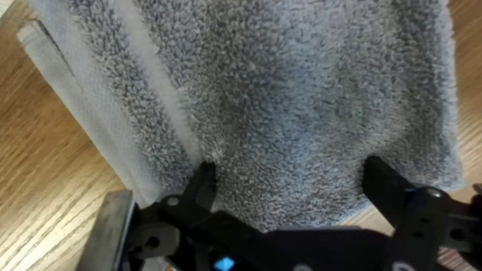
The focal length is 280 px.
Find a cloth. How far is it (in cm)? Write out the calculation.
Pixel: (301, 94)
Endpoints: (72, 115), (457, 115)
Size in pixels = 457 - 72 = 385 px
True size ≈ 19.9 cm
Distance = focal length · true size / size in pixels = 280 · 19.9 / 385 = 14.5 cm
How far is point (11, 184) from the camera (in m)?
0.16
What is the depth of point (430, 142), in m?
0.15
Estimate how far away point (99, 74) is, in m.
0.13
